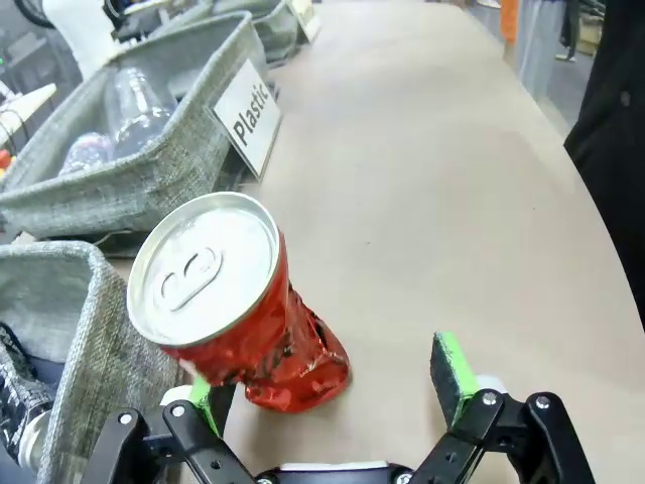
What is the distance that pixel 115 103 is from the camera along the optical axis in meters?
0.377

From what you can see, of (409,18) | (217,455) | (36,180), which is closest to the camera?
(217,455)

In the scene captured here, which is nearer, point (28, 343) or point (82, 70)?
point (28, 343)

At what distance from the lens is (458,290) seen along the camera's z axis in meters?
0.223

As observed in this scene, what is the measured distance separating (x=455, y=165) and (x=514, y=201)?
0.063 m

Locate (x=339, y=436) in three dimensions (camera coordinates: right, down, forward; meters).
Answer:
(0.008, 0.099, 0.176)

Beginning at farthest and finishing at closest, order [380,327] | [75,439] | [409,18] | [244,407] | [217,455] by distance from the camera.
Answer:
[409,18]
[380,327]
[244,407]
[75,439]
[217,455]

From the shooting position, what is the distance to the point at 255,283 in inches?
3.80

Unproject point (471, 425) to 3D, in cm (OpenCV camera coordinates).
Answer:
(3.9, 4.6, 8.4)

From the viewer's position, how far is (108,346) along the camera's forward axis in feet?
0.450

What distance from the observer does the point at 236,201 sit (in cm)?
11.6

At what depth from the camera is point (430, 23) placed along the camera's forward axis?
1.895 feet

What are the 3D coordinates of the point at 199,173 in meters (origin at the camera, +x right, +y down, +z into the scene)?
(-0.088, -0.054, 0.246)

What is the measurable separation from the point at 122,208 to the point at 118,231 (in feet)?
0.084

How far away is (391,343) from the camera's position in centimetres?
20.7

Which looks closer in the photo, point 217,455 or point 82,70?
point 217,455

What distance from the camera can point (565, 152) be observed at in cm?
30.2

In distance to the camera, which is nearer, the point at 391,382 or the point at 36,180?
the point at 391,382

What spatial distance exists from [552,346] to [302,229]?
0.193 metres

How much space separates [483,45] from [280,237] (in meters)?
0.576

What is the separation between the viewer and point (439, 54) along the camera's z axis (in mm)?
470

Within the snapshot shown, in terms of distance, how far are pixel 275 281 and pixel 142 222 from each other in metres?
0.179

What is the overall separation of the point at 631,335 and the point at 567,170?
0.172 meters
